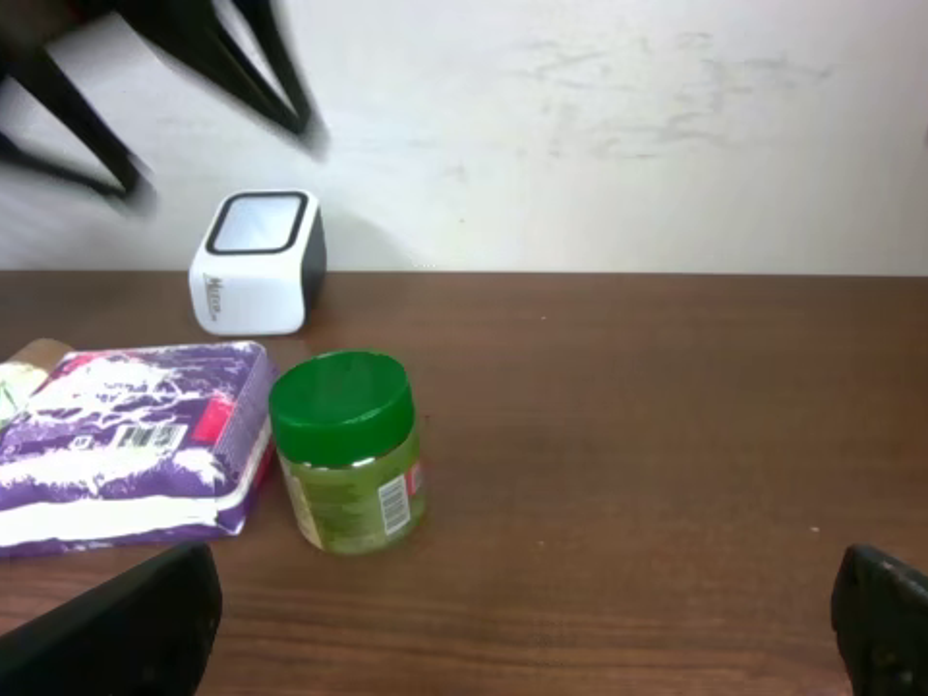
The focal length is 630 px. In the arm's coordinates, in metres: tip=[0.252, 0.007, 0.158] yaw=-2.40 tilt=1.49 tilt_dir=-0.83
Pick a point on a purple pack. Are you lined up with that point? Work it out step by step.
Purple pack: at (126, 461)
Going straight down, the gripper lands: below the image
Gap right in the image: about -0.194 m
Gap up in the image: about 0.168 m
Image right, in the arm's axes = (cos(yaw), sin(yaw)) = (cos(-2.40), sin(-2.40)) = (-0.737, -0.675)
Image up, in the arm's axes = (-sin(yaw), cos(yaw)) = (0.675, -0.737)
Move = gap right * image right + gap up * image up = -0.194 * (-0.737, -0.675) + 0.168 * (0.675, -0.737) = (0.256, 0.007) m
Goal = tip + move = (0.252, 0.007) + (0.256, 0.007) = (0.508, 0.014) m
Distance to move = sqrt(0.256^2 + 0.007^2) = 0.256 m
Lined up (within 0.02 m)? 0.256 >= 0.02, so no
